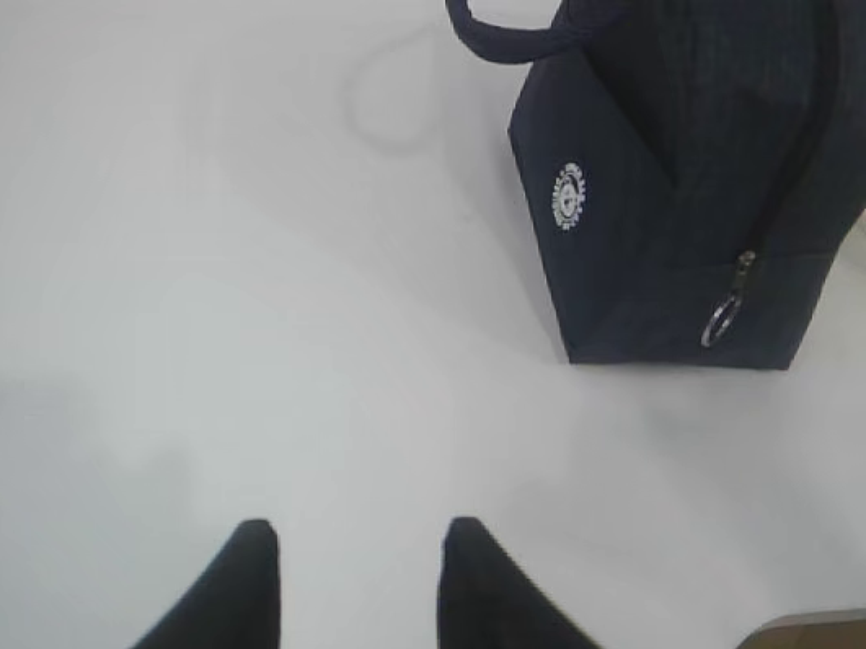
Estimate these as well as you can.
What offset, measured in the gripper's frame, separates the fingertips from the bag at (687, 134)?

126 mm right, 47 mm up and 220 mm forward.

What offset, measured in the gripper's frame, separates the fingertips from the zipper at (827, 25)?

165 mm right, 85 mm up and 208 mm forward.

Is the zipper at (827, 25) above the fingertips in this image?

Yes.

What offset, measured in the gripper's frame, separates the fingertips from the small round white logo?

111 mm right, 13 mm up and 321 mm forward.

